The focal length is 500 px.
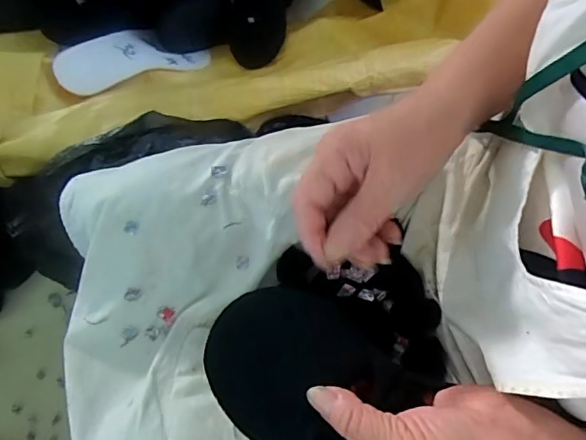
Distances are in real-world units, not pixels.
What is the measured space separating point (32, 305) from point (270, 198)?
61.2 cm

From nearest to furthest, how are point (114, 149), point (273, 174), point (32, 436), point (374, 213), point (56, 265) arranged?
point (374, 213) < point (273, 174) < point (114, 149) < point (56, 265) < point (32, 436)

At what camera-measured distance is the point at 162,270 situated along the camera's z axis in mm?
404

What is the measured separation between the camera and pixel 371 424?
0.902ft

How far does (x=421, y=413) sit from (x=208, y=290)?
20.6cm

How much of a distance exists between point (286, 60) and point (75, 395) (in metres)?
0.622

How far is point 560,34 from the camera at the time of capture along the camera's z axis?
24.4 centimetres

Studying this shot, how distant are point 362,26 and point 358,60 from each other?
0.210 m

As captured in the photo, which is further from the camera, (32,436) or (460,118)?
(32,436)

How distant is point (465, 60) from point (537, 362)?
186 millimetres

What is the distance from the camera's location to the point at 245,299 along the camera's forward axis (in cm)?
34.0

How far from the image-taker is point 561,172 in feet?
0.914

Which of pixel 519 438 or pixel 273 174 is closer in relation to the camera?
pixel 519 438

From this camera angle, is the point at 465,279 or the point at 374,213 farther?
the point at 465,279

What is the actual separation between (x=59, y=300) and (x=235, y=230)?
21.86 inches

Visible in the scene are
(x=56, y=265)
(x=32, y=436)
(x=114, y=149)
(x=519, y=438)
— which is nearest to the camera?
(x=519, y=438)

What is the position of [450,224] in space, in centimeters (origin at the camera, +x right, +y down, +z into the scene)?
(12.2, 0.3, 38.7)

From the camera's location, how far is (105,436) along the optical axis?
364 mm

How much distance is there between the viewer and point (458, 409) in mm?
274

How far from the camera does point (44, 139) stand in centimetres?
62.4

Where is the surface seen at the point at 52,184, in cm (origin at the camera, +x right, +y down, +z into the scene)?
(-25.0, -3.7, 51.4)

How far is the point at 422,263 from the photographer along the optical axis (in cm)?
39.9

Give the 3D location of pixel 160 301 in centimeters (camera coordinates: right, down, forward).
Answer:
(-11.1, 6.8, 41.3)
